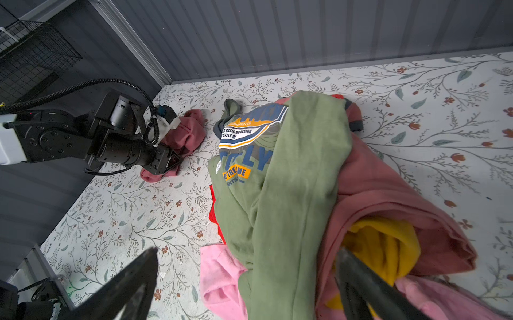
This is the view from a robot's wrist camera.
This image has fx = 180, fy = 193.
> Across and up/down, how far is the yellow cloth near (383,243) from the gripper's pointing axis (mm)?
right 148 millimeters, down 78 millimeters
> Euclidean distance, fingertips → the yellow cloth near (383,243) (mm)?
181 millimeters
